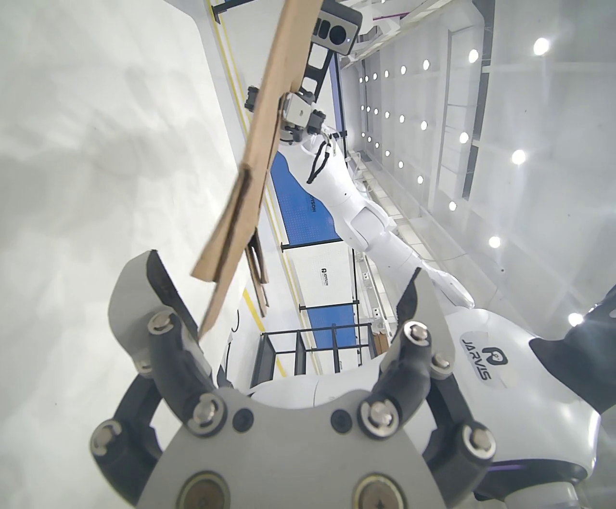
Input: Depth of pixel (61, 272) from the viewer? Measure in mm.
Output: ~187 mm
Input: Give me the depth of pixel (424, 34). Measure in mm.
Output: ~3917 mm
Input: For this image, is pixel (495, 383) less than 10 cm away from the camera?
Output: nope
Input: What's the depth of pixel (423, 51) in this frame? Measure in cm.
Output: ~407.4 cm
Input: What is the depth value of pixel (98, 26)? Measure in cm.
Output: ~23.1 cm
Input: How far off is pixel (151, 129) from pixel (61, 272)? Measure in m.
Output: ~0.238 m
